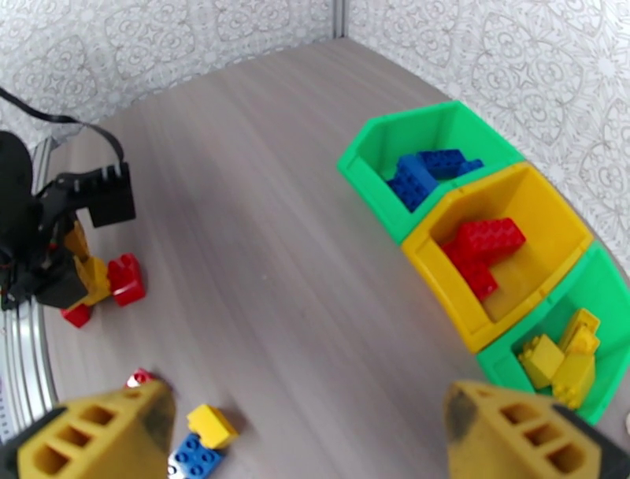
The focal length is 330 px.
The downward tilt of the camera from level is 55 deg.
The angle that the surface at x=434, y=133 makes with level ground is 87 deg.
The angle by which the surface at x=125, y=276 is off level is 2 deg.
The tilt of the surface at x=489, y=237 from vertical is 87 deg.
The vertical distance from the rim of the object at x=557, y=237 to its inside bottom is 78 mm.
